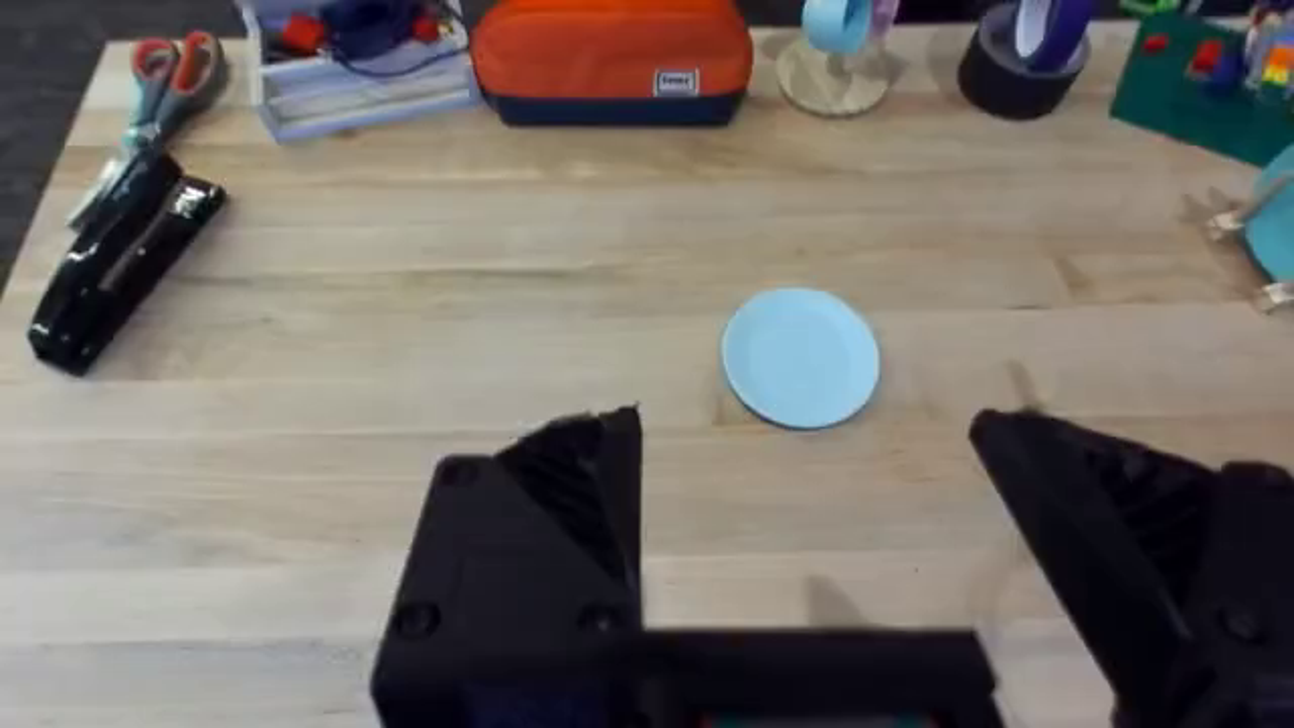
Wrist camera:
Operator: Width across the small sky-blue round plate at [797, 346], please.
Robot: 4.5 inches
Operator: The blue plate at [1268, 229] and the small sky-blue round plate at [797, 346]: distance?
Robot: 14.7 inches
